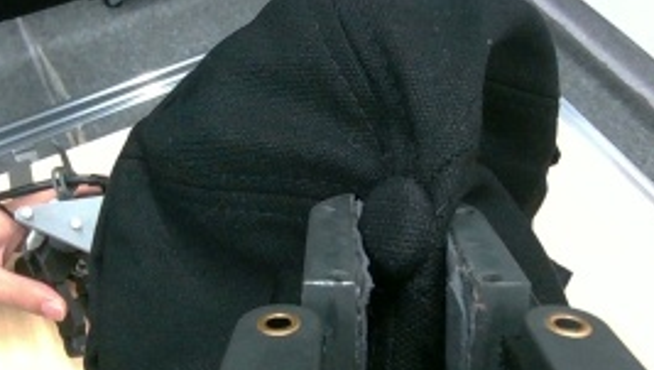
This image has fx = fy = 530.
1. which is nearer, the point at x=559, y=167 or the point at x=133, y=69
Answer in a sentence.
When the point at x=559, y=167 and the point at x=133, y=69 are compared by distance to the camera, the closer is the point at x=559, y=167.
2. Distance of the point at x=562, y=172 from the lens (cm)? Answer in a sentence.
Along the camera's viewing axis, the point at x=562, y=172 is 53.7 cm out.
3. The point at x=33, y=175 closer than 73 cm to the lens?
Yes
